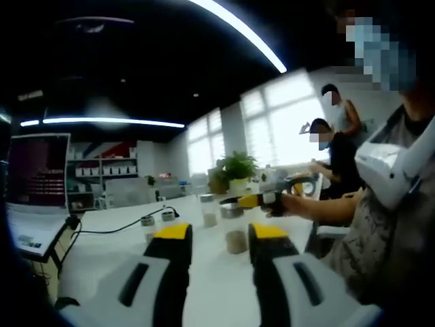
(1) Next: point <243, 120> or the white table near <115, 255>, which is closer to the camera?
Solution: The white table near <115, 255>
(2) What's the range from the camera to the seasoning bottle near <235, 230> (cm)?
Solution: 29.4 centimeters
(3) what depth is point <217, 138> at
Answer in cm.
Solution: 372.7 centimeters
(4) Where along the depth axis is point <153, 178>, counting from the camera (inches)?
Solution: 116.7 inches
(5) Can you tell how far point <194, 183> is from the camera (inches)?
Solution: 50.1 inches
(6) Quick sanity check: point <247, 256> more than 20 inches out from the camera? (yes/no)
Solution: No
